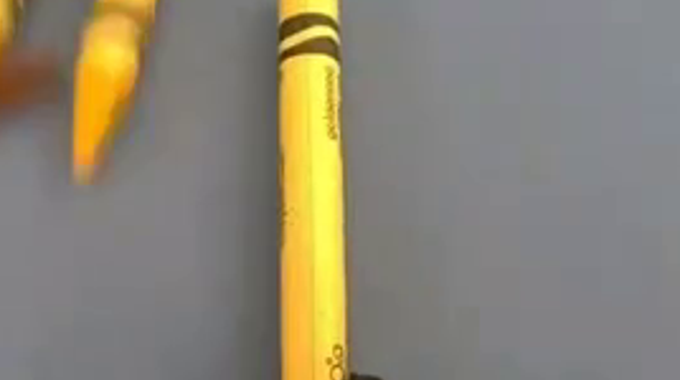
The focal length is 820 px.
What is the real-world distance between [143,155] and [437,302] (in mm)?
47

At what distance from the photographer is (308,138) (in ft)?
0.37

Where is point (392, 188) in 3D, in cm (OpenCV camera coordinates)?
(0.7, 0.0, 12.3)

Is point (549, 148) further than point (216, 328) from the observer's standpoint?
Yes

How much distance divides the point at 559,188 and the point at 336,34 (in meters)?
0.04

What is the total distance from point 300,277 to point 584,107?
5.6cm

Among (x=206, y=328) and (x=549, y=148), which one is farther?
(x=549, y=148)

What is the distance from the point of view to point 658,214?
131 mm

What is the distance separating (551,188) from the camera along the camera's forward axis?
0.13 metres

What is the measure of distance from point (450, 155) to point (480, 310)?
0.02 meters

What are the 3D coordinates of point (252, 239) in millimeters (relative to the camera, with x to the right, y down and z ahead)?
(-13, 7, 115)

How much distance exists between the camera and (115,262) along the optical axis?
110 mm

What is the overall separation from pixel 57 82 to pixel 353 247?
49mm

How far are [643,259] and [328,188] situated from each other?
50mm

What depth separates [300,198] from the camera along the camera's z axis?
0.11 m

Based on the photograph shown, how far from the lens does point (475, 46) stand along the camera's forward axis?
13.3cm

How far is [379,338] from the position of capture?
11.5 cm

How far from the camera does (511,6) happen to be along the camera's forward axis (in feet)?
0.45

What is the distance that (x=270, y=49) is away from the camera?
12.5 cm

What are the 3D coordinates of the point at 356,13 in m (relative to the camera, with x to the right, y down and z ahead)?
(0.002, -0.026, 0.130)
